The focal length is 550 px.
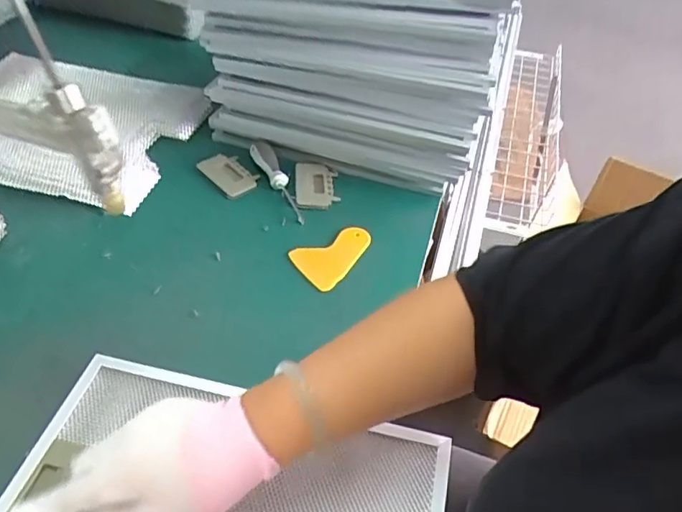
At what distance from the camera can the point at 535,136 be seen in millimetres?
1205

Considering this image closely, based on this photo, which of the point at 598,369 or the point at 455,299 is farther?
the point at 455,299

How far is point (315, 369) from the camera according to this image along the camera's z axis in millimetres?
403

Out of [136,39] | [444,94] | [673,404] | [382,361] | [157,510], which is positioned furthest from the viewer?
[136,39]

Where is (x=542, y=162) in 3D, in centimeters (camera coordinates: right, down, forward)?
(42.9, -19.9, 117.8)

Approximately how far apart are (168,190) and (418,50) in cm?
34.0

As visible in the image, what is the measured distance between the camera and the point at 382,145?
2.302ft

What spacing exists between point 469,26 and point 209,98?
0.358 m

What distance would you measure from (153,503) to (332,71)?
490 mm

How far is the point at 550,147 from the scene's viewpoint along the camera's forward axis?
1.188m

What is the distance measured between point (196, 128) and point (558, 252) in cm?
55.3

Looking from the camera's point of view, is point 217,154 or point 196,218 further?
point 217,154

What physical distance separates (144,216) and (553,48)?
4.607 feet

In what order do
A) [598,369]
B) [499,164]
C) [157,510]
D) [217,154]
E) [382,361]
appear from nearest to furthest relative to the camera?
1. [598,369]
2. [157,510]
3. [382,361]
4. [217,154]
5. [499,164]

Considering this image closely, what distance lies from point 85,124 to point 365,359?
0.875 ft

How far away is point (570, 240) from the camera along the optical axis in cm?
35.4

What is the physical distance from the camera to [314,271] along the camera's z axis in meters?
0.623

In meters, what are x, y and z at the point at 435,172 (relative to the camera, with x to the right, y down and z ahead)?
(0.120, -0.105, 0.700)

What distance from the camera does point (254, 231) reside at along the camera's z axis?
674 millimetres

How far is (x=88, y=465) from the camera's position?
370mm

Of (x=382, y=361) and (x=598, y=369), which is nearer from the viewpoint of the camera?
(x=598, y=369)

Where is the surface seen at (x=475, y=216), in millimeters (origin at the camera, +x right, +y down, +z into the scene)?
(252, -73, 1042)

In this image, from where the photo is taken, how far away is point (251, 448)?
36.6 centimetres
